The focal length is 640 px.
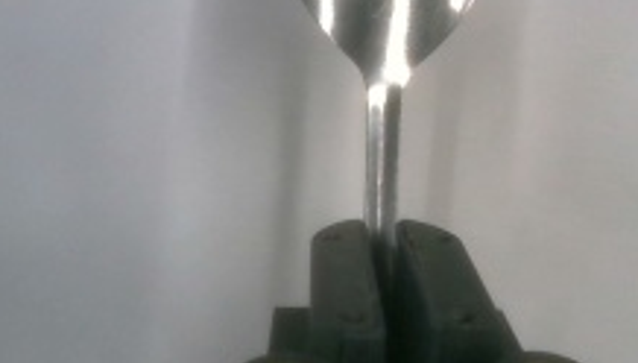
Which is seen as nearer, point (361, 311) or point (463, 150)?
point (361, 311)

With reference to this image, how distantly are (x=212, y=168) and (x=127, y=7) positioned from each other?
38 mm

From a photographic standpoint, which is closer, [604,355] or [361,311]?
[361,311]

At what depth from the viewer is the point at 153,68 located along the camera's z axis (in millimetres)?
136

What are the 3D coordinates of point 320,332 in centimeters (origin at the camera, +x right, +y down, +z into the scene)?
(0.0, 1.8, 7.6)

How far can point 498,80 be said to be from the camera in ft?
0.473

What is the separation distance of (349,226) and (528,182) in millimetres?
54

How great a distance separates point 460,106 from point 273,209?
0.155 feet

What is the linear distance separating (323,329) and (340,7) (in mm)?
50

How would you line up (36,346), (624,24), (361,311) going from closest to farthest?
(361,311) → (36,346) → (624,24)

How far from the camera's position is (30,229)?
130 millimetres

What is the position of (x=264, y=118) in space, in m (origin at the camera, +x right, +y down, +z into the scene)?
(-0.012, -0.013, 0.138)

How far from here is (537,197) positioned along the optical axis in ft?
0.466

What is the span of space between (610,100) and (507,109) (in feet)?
0.081

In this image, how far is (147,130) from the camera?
13.4cm

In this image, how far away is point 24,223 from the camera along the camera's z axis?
0.130 metres

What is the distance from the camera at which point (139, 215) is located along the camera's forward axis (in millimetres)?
133

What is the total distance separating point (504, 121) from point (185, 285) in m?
0.078

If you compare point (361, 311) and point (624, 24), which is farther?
point (624, 24)

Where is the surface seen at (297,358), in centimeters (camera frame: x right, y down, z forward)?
(-0.2, 2.0, 7.1)

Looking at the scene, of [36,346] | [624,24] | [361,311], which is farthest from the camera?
[624,24]

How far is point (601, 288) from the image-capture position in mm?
141

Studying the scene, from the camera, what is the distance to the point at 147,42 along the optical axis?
0.136 meters
